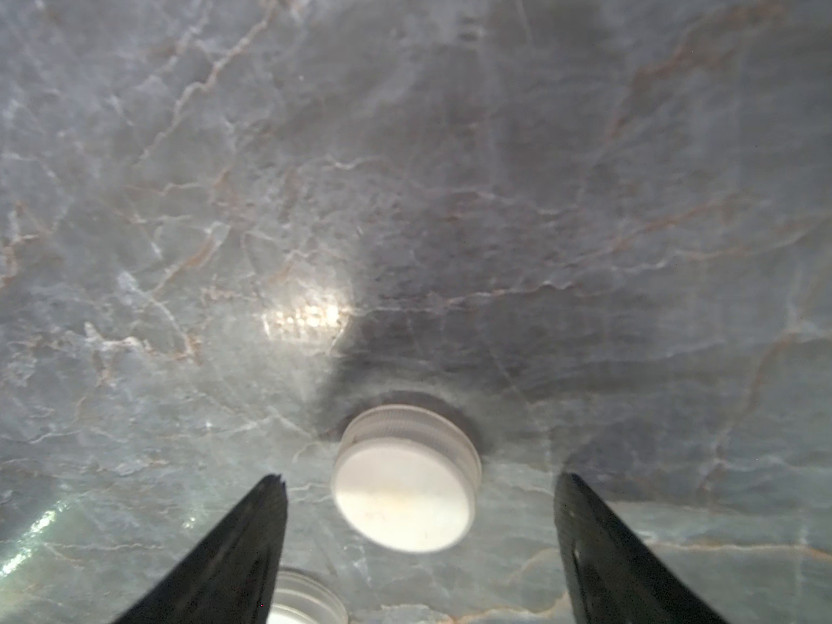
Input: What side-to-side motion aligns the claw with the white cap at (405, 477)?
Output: Left: 4 millimetres.
